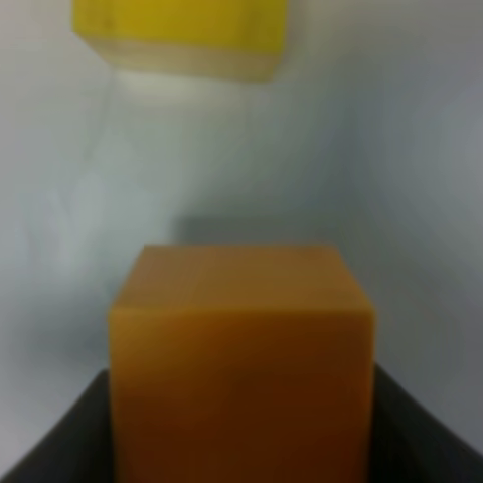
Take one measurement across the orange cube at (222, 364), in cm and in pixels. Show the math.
Actual span ≈ 4.3 cm
Endpoints: (111, 364), (373, 364)
Span in pixels = 373 − 111 = 262 px
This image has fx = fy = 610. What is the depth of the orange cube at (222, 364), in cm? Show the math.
Distance from the camera = focal length × actual span / span in pixels = 610 × 4.3 / 262 = 10.0 cm
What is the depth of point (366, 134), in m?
0.157
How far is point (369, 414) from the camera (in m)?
0.104
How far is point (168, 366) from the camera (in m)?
0.100
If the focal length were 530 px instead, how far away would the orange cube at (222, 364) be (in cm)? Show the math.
Distance from the camera = focal length × actual span / span in pixels = 530 × 4.3 / 262 = 8.7 cm
